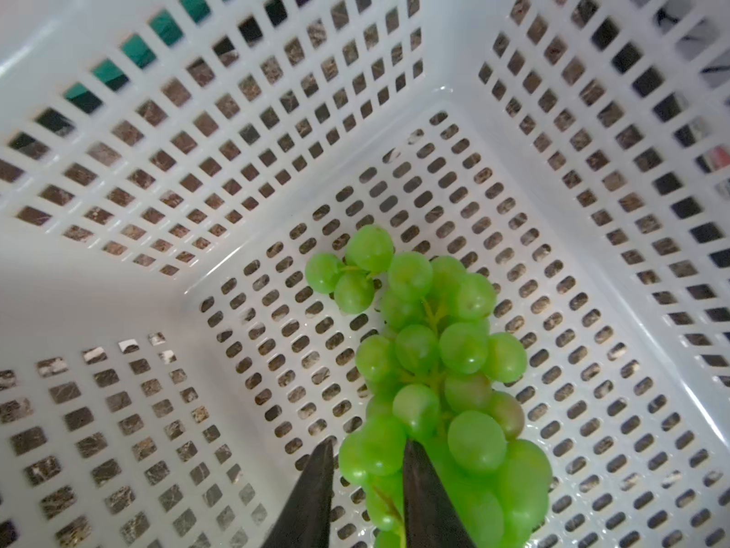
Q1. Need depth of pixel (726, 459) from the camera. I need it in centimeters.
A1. It's about 14.3 cm away.

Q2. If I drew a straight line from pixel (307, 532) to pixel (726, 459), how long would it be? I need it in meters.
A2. About 0.203 m.

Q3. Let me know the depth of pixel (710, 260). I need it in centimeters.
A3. Looks like 11.7 cm.

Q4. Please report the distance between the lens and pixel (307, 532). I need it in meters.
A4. Depth: 0.060 m.

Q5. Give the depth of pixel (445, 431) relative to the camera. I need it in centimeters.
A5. Somewhere near 11.6 cm.

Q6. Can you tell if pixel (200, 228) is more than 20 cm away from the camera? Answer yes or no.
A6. no

